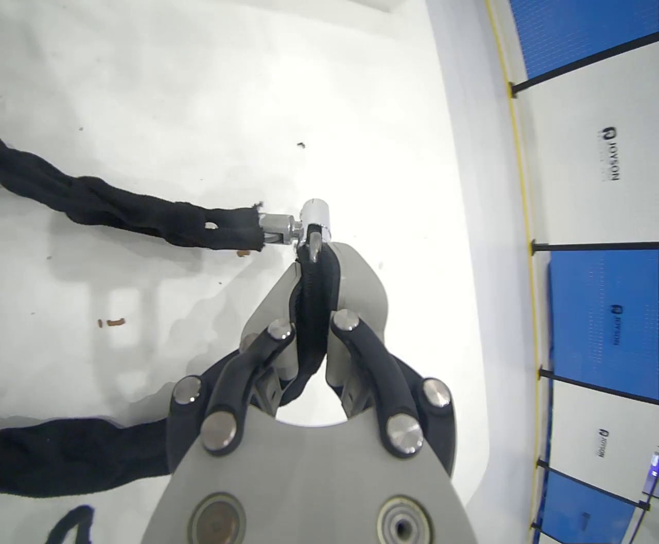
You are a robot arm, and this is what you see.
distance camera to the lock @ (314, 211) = 0.138 m
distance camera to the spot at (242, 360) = 0.077 m
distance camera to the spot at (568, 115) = 1.744 m
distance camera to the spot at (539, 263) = 2.254 m
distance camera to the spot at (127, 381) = 0.134 m
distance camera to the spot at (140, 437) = 0.125 m
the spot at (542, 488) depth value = 2.864 m
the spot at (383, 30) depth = 0.239 m
